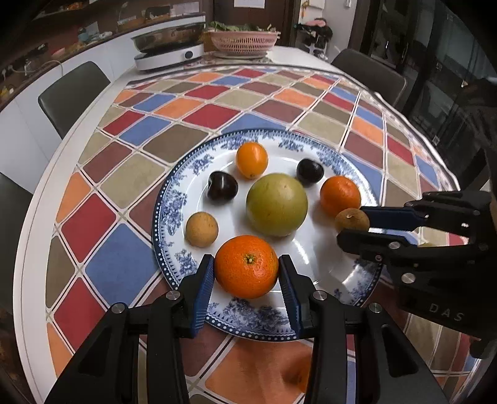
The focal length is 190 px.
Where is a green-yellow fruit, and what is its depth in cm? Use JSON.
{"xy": [276, 205], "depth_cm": 13.0}
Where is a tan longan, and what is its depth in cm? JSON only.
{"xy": [201, 229], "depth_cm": 13.6}
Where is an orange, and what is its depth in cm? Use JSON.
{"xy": [247, 266], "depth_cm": 10.0}
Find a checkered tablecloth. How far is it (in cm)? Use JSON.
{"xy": [198, 109], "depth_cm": 27.2}
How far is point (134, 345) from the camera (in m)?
0.06
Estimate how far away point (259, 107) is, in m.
0.28
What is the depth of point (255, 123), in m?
0.25
